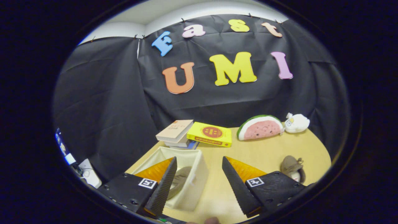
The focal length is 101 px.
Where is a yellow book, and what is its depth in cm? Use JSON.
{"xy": [211, 133], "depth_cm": 56.6}
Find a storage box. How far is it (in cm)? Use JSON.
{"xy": [199, 174], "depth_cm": 25.0}
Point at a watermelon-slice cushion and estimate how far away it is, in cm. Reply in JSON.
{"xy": [260, 127], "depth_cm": 49.4}
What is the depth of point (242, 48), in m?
0.600
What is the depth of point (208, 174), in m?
0.339
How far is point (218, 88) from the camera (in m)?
0.772
